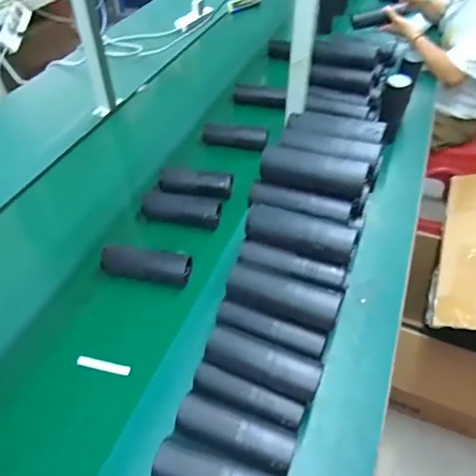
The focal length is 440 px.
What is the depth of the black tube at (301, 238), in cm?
64.1
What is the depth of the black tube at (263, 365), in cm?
60.4
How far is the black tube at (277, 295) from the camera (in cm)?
61.9
